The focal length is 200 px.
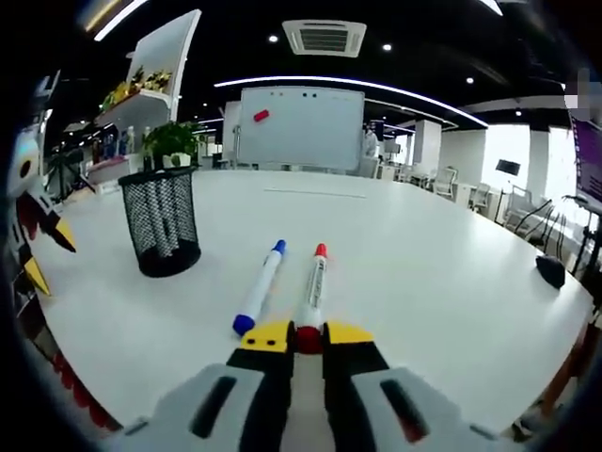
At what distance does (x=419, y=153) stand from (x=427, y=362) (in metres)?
6.705

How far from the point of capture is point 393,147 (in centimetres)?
587.8

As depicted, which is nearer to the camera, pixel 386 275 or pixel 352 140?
pixel 386 275

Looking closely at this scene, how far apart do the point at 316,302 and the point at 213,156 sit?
233.63 inches

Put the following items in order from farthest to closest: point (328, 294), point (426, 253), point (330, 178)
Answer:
point (330, 178)
point (426, 253)
point (328, 294)

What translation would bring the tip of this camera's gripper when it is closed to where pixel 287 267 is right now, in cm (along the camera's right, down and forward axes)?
(-3.5, -1.4, 6.5)

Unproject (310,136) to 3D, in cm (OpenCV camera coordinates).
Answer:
(-0.2, -62.2, 127.0)

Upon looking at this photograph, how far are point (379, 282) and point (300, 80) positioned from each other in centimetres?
485.7

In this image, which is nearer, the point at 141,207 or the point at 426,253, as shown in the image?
the point at 141,207

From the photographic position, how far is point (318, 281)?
0.512 ft

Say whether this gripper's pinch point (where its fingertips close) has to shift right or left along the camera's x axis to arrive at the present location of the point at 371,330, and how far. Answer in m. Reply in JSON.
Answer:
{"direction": "right", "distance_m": 0.031}

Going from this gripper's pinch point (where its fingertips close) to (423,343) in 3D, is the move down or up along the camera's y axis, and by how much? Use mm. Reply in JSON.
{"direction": "down", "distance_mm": 26}

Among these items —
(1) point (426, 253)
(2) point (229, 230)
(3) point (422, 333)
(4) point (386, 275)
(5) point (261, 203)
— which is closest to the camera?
(3) point (422, 333)

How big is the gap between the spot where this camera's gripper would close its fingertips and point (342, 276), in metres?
0.060

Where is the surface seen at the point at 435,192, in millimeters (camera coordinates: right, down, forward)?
(2314, -632, 3156)

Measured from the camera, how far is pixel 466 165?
13.011 ft

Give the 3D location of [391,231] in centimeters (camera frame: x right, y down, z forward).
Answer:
(13.1, 0.8, 30.4)

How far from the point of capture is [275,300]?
0.147 meters

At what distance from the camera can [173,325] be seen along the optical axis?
0.103m

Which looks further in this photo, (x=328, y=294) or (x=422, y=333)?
(x=328, y=294)

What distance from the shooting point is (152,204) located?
12.6 cm

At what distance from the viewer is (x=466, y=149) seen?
3.987 meters

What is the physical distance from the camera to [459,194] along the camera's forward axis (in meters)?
3.147

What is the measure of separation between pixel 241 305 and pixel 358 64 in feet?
13.638

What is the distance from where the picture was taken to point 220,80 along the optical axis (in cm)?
328.0

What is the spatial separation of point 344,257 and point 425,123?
6813 millimetres

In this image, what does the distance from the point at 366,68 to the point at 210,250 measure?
422.1 centimetres
